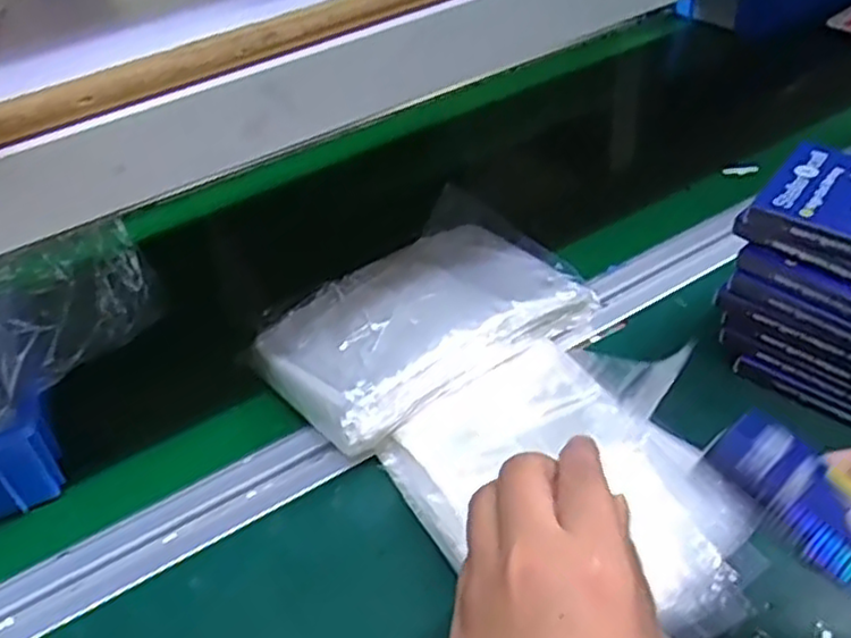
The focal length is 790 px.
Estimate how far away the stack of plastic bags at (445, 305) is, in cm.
49.8
